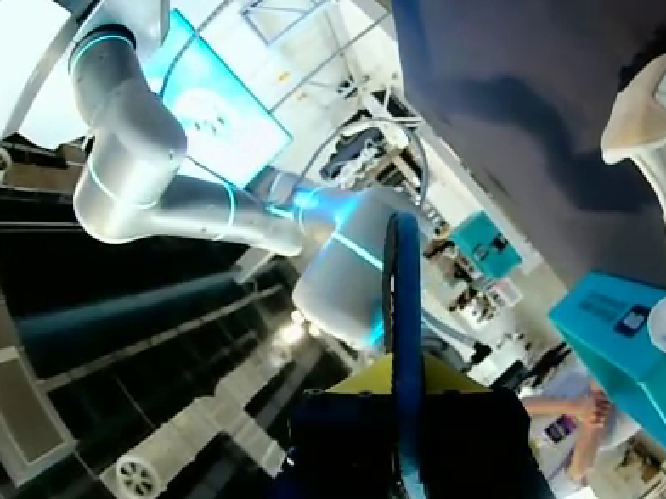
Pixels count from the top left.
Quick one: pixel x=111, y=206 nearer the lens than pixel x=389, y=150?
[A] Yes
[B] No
[A]
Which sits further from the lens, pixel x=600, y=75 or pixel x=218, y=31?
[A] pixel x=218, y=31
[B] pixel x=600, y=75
[A]
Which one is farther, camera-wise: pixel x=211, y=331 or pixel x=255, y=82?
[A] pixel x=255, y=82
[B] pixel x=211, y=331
[B]
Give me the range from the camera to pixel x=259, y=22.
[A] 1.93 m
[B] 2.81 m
[B]
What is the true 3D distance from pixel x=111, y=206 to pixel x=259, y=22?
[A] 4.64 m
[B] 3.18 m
[B]
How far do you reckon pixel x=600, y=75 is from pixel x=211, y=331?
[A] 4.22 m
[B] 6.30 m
[B]
